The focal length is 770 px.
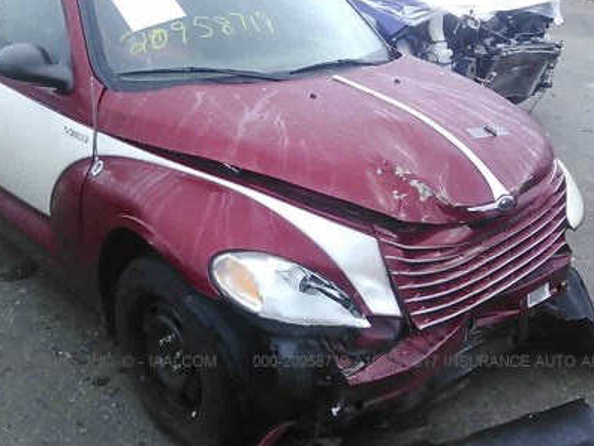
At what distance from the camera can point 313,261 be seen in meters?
2.47

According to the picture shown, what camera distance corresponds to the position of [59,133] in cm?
324

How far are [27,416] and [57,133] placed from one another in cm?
118

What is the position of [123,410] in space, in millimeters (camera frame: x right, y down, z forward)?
(-722, 779, 3200)

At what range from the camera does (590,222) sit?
16.8ft

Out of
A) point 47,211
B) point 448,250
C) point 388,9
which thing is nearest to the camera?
point 448,250

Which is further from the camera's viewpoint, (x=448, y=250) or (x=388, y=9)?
(x=388, y=9)

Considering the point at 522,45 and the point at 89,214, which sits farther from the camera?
the point at 522,45

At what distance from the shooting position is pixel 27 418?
3.11 metres

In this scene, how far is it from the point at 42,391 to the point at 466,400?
1795 millimetres

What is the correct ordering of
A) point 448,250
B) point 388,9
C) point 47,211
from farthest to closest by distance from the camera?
point 388,9, point 47,211, point 448,250

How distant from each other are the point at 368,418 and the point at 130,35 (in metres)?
1.81

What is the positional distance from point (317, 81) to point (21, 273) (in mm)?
2087

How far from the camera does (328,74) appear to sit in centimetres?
335

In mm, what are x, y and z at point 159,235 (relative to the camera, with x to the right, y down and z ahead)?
(-480, 44, 2664)

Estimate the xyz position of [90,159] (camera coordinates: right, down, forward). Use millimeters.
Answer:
(-838, -258, 3072)

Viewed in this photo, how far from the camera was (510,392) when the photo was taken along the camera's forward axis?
3399 mm

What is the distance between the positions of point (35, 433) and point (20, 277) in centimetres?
134

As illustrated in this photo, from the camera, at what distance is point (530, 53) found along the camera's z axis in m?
6.09

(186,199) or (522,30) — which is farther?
(522,30)

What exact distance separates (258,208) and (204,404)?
0.73 meters

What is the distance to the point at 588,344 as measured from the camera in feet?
11.6

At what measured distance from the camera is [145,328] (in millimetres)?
2994
